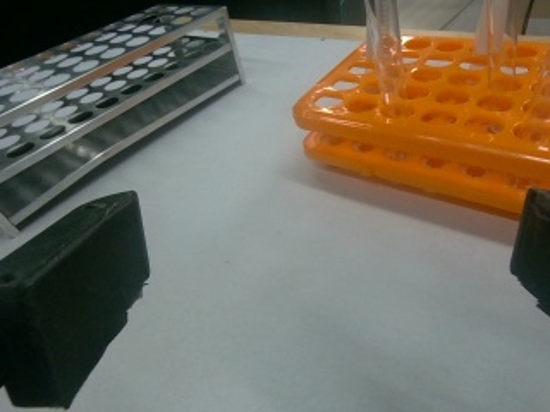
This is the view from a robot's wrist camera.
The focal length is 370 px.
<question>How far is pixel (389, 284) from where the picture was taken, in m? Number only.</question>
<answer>0.179</answer>
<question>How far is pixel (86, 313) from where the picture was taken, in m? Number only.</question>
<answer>0.070</answer>
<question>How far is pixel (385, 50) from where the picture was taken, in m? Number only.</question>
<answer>0.181</answer>
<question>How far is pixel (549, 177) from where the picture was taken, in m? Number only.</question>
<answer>0.158</answer>
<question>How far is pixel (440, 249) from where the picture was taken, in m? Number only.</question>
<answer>0.187</answer>
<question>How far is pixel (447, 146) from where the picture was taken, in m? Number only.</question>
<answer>0.179</answer>
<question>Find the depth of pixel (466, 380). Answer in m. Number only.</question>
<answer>0.140</answer>
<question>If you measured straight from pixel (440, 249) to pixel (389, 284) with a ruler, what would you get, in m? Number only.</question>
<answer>0.034</answer>
